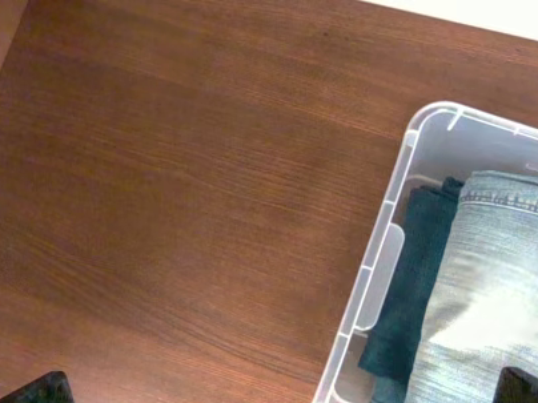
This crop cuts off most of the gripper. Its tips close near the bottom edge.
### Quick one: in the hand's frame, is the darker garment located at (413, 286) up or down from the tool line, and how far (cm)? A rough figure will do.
Down 13 cm.

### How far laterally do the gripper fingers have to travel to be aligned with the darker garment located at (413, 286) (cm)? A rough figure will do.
Right 11 cm.

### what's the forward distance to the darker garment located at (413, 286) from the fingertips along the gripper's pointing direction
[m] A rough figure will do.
0.25 m.

